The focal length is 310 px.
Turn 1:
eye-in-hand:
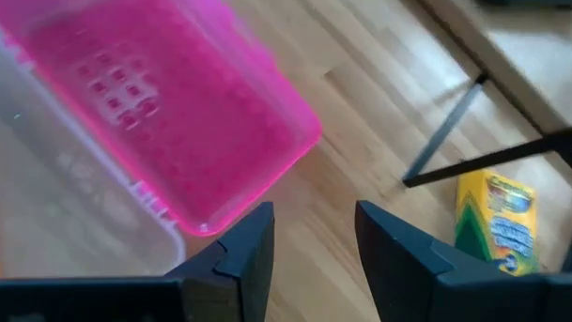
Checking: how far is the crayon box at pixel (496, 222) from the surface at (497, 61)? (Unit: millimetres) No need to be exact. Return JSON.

{"answer_mm": 182}

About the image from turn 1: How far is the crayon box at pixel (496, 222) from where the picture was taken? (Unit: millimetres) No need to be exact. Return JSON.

{"answer_mm": 283}

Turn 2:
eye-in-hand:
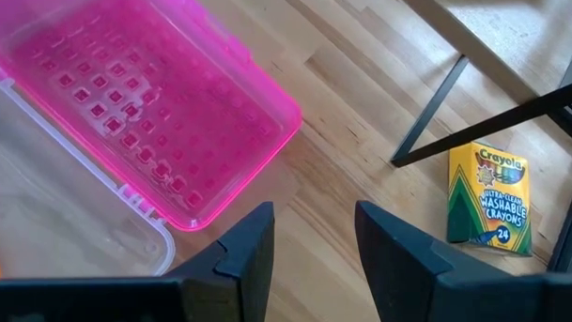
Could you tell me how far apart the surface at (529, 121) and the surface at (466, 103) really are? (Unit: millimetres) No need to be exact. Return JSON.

{"answer_mm": 93}

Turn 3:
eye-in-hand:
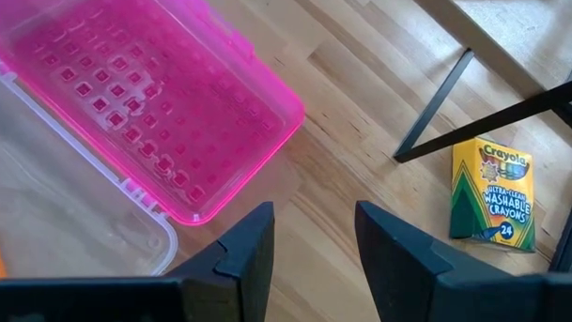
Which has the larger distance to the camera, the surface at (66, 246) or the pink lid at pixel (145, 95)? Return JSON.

{"answer": "pink lid at pixel (145, 95)"}

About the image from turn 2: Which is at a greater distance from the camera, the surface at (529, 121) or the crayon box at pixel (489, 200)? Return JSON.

{"answer": "surface at (529, 121)"}

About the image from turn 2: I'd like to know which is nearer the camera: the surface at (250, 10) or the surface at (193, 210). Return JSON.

{"answer": "surface at (193, 210)"}

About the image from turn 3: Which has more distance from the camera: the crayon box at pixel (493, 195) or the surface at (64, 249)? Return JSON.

{"answer": "crayon box at pixel (493, 195)"}

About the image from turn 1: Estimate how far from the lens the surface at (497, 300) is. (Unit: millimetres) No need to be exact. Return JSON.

{"answer_mm": 43}

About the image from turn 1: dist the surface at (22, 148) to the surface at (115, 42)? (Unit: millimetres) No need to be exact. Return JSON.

{"answer_mm": 104}

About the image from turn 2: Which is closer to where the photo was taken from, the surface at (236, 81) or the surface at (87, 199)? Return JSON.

{"answer": "surface at (87, 199)"}

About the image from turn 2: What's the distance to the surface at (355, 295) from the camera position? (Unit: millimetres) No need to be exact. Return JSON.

{"answer_mm": 263}

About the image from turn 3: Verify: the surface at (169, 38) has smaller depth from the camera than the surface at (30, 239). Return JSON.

{"answer": false}

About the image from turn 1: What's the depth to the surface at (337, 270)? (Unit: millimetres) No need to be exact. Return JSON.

{"answer_mm": 259}

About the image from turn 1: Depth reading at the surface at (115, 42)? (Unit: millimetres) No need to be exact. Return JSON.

{"answer_mm": 247}

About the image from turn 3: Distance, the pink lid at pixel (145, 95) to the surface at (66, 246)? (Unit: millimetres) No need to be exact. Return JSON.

{"answer_mm": 126}

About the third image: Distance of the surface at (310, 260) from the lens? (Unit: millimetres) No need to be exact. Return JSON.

{"answer_mm": 259}

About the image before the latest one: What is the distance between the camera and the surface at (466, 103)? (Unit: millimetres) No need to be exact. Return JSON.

{"answer_mm": 348}

